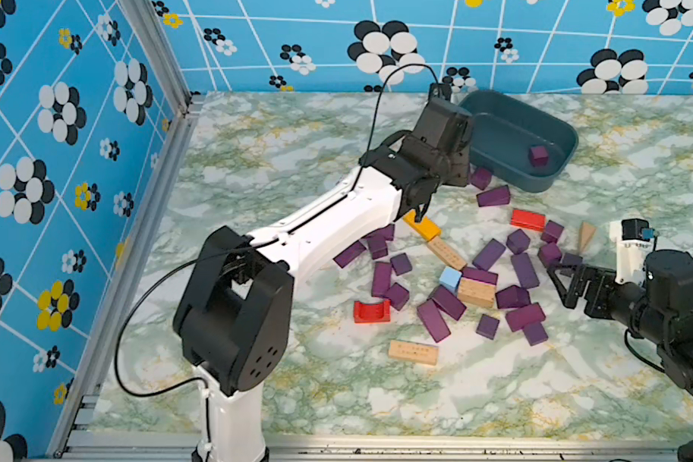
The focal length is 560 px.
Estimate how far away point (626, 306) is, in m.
0.746
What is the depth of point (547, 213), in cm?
104.4
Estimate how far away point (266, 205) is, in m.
1.061
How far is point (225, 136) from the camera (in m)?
1.169
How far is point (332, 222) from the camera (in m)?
0.572
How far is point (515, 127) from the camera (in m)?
1.166
